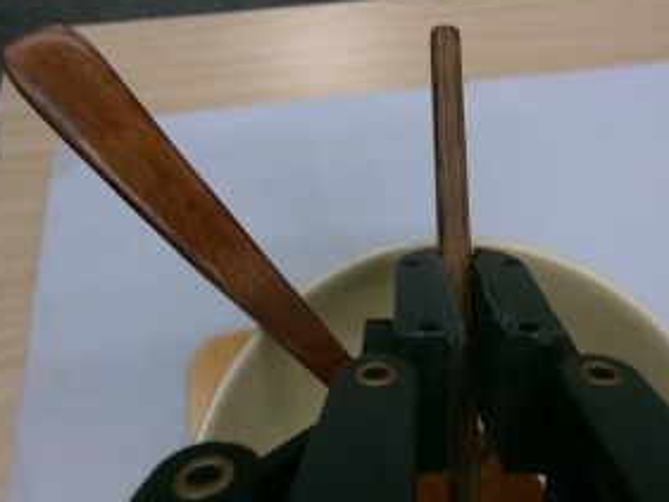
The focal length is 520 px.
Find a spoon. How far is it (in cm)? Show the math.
Position in the image: (63, 74)
Endpoints: (152, 227), (204, 181)
Apparent size = √((204 - 152)² + (227 - 181)²) = 69 px
Actual size ≈ 1.4 cm
Depth = focal length · actual size / apparent size = 520 · 1.4 / 69 = 10.6 cm
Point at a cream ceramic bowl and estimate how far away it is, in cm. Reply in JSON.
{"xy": [267, 400], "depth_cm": 12.6}
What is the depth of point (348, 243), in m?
0.210
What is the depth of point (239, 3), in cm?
126.4
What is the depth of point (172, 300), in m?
0.194
